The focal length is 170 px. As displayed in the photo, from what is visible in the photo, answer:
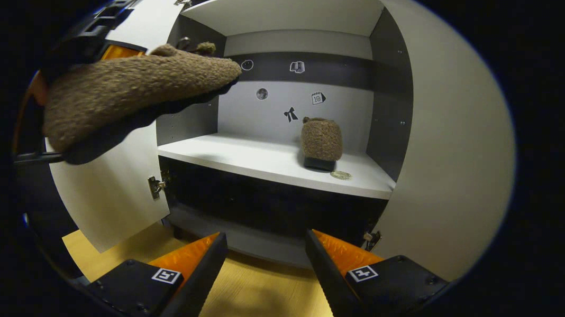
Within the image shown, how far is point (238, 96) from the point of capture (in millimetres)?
507

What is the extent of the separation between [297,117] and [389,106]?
267mm

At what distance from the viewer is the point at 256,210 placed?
439 mm

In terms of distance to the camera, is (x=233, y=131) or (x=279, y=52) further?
(x=233, y=131)

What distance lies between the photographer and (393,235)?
0.162 meters

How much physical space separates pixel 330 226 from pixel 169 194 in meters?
0.428

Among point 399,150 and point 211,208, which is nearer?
point 399,150

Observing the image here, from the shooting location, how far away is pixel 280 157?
32.1 cm

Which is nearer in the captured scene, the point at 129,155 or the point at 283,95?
the point at 129,155

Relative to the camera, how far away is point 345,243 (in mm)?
109

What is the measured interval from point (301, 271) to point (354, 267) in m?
0.386

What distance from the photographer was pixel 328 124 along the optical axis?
0.824 ft

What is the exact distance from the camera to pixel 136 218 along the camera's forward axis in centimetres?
24.7

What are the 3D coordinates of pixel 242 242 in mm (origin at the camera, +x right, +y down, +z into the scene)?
(-82, 205, 314)

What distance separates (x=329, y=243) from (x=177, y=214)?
40.7 centimetres

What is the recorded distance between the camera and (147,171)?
0.282 metres

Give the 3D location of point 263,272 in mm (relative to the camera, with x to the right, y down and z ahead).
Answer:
(-40, 337, 344)
